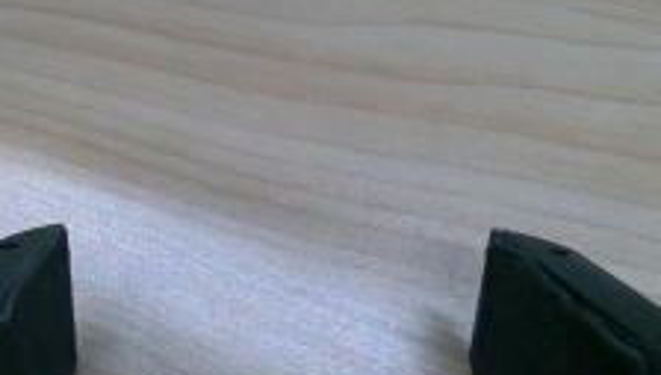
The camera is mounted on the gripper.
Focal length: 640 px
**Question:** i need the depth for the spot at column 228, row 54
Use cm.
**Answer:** 14.1

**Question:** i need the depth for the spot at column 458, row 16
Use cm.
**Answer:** 15.7

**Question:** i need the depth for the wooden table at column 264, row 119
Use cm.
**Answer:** 13.2

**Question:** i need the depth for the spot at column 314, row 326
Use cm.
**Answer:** 10.9

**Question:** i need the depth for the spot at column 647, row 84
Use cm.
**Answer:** 15.3

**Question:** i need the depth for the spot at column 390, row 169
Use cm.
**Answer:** 13.0

